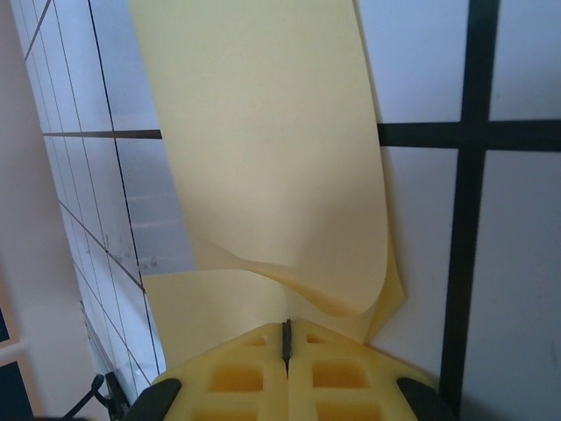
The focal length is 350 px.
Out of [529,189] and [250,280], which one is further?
[250,280]

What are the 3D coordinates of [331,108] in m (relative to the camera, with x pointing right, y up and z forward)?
(0.010, 0.021, 0.070)

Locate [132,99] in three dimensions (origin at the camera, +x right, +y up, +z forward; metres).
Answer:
(-0.070, 0.054, 0.163)

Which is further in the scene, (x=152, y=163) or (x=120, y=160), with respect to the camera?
(x=120, y=160)

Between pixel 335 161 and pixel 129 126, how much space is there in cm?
14.0

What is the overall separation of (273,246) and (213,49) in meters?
0.059

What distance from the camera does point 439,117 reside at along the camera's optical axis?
0.054 m

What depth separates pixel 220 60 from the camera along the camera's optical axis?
0.097m

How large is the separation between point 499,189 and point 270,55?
0.057m

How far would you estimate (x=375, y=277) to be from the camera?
0.071 metres

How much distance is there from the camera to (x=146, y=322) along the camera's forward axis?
0.797 ft

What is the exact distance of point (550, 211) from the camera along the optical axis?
0.148 feet

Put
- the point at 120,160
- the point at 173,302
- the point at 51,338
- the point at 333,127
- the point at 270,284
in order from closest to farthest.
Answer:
1. the point at 333,127
2. the point at 270,284
3. the point at 173,302
4. the point at 120,160
5. the point at 51,338

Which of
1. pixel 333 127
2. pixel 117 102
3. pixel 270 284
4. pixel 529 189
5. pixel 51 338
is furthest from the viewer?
pixel 51 338

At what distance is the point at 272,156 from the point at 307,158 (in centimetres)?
1.3

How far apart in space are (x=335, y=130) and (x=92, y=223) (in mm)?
323

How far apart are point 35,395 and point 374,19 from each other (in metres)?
0.803

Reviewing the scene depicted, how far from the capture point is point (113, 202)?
0.241 m

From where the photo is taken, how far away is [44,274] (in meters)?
0.574

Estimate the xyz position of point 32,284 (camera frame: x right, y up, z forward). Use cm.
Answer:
(-41.1, -11.7, 56.9)

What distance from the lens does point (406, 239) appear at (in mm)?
63

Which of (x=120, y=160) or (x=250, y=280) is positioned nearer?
(x=250, y=280)

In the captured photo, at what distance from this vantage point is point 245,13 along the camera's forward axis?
0.274ft
